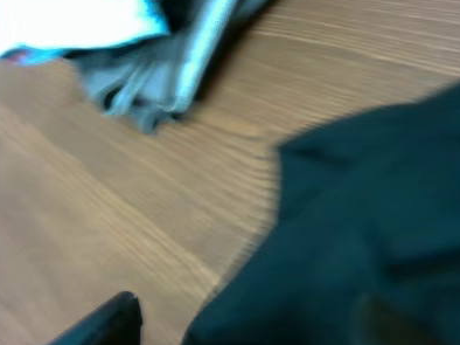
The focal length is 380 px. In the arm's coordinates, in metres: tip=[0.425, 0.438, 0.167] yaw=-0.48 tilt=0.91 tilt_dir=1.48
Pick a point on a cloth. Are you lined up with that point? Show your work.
Cloth: at (145, 77)
Where the gripper would land if lowered vertically: (365, 325)
Gap right in the image: about -0.163 m
Gap up in the image: about 0.205 m
Image right, in the arm's axes = (cos(yaw), sin(yaw)) = (cos(-0.48), sin(-0.48)) = (0.887, -0.462)
Image up, in the arm's axes = (-sin(yaw), cos(yaw)) = (0.462, 0.887)
Move = gap right * image right + gap up * image up = -0.163 * (0.887, -0.462) + 0.205 * (0.462, 0.887) = (-0.050, 0.257) m
Goal = tip + move = (0.425, 0.438) + (-0.050, 0.257) = (0.375, 0.695) m
Distance to move = sqrt((-0.050)^2 + 0.257^2) = 0.262 m
Lined up (within 0.02 m)? 0.262 >= 0.02, so no
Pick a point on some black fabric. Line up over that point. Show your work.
Black fabric: at (451, 212)
Where the gripper would land if lowered vertically: (365, 325)
Gap right in the image: about 0.060 m
Gap up in the image: about 0.066 m
Image right, in the arm's axes = (cos(yaw), sin(yaw)) = (cos(-0.48), sin(-0.48)) = (0.887, -0.462)
Image up, in the arm's axes = (-sin(yaw), cos(yaw)) = (0.462, 0.887)
Move = gap right * image right + gap up * image up = 0.060 * (0.887, -0.462) + 0.066 * (0.462, 0.887) = (0.084, 0.031) m
Goal = tip + move = (0.425, 0.438) + (0.084, 0.031) = (0.509, 0.469) m
Distance to move = sqrt(0.084^2 + 0.031^2) = 0.090 m
Lined up before the move (within 0.02 m)? 0.090 >= 0.02, so no
